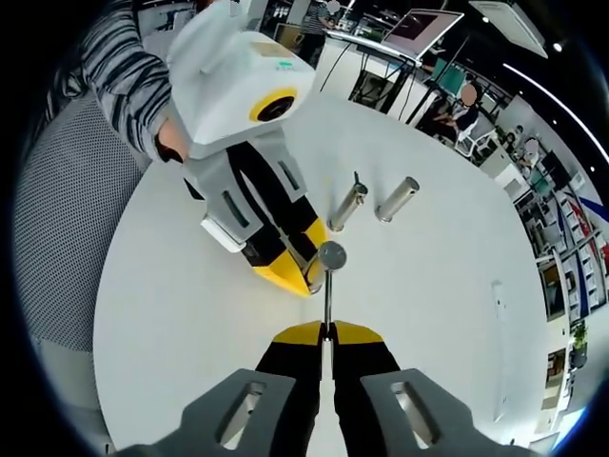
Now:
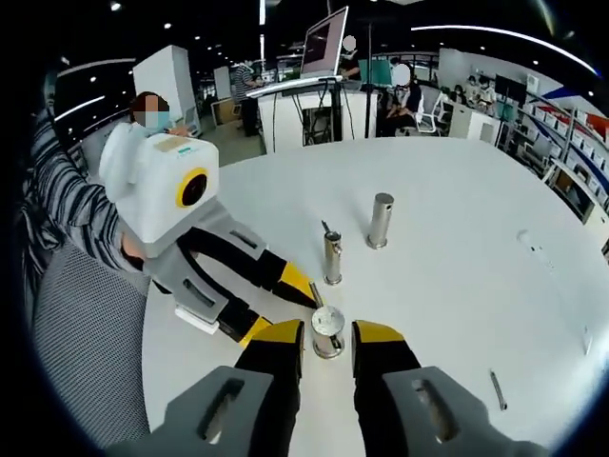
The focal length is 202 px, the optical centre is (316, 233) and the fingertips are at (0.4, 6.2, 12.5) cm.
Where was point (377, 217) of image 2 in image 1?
[397, 194]
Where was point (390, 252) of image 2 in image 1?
[391, 231]
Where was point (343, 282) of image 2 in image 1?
[342, 233]
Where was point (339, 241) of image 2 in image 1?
[364, 195]
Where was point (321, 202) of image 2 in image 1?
[350, 156]
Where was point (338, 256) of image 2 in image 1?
[354, 208]
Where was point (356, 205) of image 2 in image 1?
[379, 175]
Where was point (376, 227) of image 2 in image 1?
[391, 202]
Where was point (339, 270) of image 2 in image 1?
[345, 221]
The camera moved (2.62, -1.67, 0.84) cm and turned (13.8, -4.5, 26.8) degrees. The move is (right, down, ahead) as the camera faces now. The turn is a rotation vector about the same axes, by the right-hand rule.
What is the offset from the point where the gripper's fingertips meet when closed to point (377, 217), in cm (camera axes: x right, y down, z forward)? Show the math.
In image 1: (397, 194)
Lens distortion: too large to triangulate
Depth ≈ 20.0 cm
Right of the camera ≈ 6.2 cm
Down from the camera ≈ -1.6 cm
Offset = (right, down, depth) − fingertips = (6.2, -1.6, 20.0) − (0.4, 6.2, 12.5) = (5.8, -7.8, 7.5) cm
Between the fingers? no
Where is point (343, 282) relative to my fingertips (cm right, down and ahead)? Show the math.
In image 1: (342, 233)
Lens distortion: small
With the camera's turn undone = (342, 233) rotated by (-13.8, 4.5, -26.8) degrees = (367, 265)
Parallax in x = 367 − 343 = 24 px
Pixels from centre = 367 − 316 = 51 px
Depth = (focal length × move right − pixels from centre × move ahead) / parallax = (202 × 2.62 − 51 × 0.84) / 24 = (529.24 − 42.84) / 24 = 486.4 / 24 = 20.3 cm
Right of the camera = (x − centre x) × depth / focal length = (343 − 316) × 20.3 / 202 = 2.7 cm
Down from the camera = (y − centre y) × depth / focal length = (282 − 233) × 20.3 / 202 = 4.9 cm
Offset = (right, down, depth) − fingertips = (2.7, 4.9, 20.3) − (0.4, 6.2, 12.5) = (2.3, -1.3, 7.8) cm
Between the fingers? no
